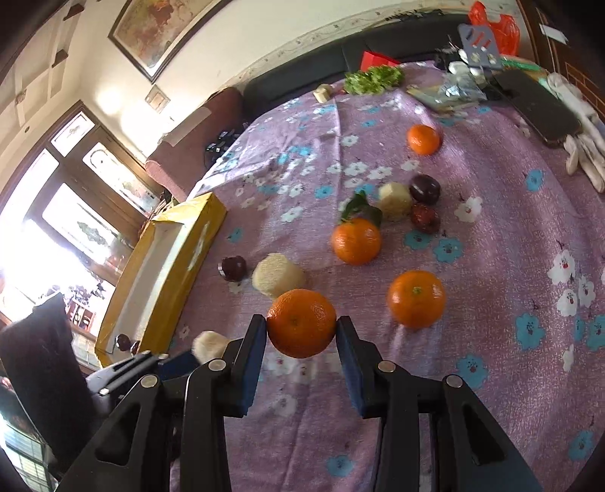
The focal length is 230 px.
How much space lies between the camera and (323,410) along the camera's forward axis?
0.128m

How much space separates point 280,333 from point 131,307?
406mm

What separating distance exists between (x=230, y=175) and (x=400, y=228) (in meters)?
0.368

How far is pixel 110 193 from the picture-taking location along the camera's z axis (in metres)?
2.205

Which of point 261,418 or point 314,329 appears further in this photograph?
point 261,418

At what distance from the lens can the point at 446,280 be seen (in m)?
0.132

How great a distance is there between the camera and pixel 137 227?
2.591 meters

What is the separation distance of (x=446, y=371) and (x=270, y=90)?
67.37 inches

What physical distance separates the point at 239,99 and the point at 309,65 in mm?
714

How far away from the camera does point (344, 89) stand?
1.370 ft

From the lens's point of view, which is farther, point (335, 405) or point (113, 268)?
point (113, 268)

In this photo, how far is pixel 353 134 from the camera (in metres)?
0.282

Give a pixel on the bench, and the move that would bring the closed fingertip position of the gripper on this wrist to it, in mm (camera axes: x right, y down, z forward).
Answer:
(290, 79), offset (-58, -1208, 1027)

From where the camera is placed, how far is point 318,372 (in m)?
0.146

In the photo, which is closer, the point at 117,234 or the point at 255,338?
the point at 255,338

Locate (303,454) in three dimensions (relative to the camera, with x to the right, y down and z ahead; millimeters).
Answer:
(3, 127, 114)

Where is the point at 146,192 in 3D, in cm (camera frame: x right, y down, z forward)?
(-219.6, -99.1, 270.6)

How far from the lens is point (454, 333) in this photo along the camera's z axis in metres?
0.112
